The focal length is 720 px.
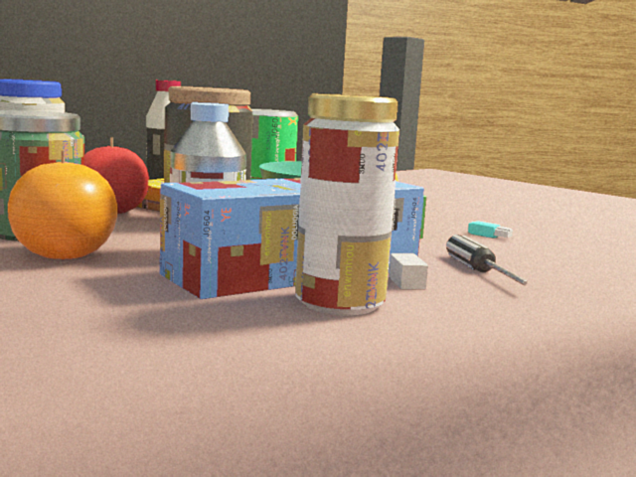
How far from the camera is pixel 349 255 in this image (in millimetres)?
462

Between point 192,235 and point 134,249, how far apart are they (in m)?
0.146

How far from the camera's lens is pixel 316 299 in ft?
1.552

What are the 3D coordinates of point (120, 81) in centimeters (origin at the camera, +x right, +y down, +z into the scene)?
(-31.9, -25.3, 115.8)

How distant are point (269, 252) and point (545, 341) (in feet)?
0.647

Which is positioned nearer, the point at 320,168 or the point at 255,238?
the point at 320,168

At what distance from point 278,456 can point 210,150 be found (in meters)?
0.322

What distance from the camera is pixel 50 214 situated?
1.759 ft

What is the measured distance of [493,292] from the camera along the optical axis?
551mm

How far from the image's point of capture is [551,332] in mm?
466

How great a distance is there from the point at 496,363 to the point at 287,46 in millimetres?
1099

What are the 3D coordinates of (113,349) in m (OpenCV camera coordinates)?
(-0.113, 0.061, 0.396)

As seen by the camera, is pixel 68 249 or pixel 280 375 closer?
pixel 280 375

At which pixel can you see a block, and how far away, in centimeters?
(407, 271), 54.2 centimeters

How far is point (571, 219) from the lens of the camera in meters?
0.903

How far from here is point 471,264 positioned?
1.999 ft

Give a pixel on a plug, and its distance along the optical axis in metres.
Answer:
[488,230], 0.754 metres

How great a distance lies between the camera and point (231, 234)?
495 millimetres

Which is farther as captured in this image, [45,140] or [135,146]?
[135,146]

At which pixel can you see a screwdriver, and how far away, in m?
[477, 256], 0.601 m

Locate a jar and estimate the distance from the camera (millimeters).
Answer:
[346, 203], 454 millimeters
